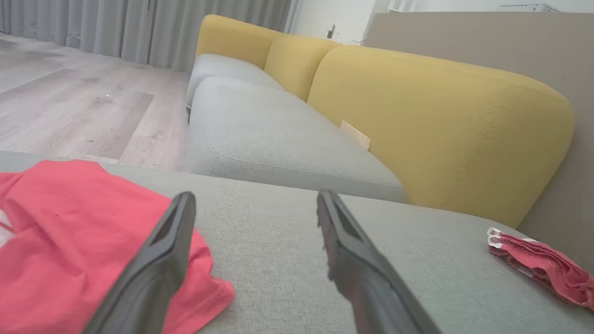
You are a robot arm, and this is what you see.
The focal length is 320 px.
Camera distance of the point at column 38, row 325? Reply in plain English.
The camera sees the point at column 38, row 325 at a depth of 0.159 m.
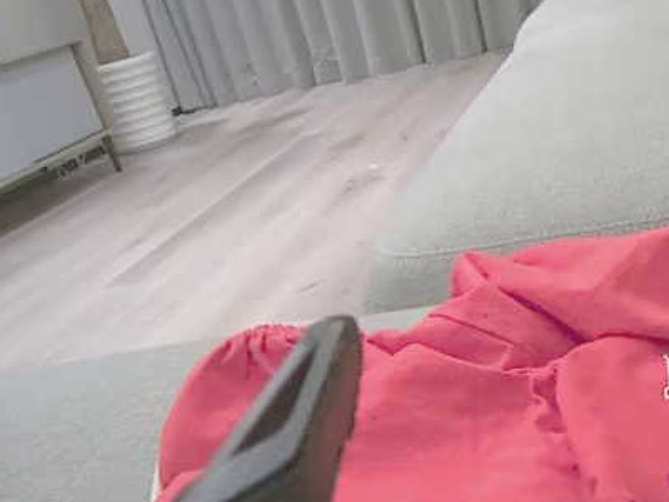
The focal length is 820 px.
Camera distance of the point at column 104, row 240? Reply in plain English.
The camera sees the point at column 104, row 240 at a depth of 2.405 m.
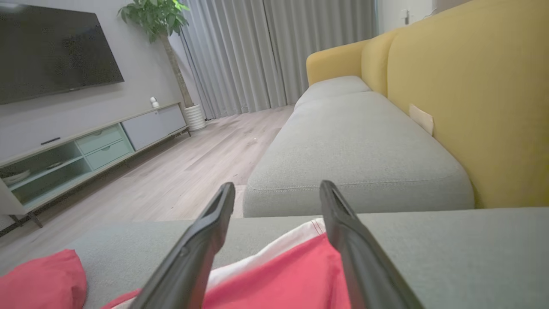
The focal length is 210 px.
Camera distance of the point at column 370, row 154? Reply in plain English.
The camera sees the point at column 370, row 154 at a depth of 0.543 m.
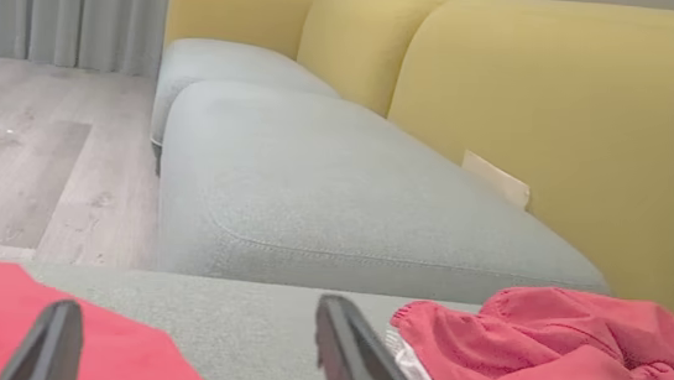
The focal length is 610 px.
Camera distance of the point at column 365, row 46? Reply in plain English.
The camera sees the point at column 365, row 46 at a depth of 1.988 m.
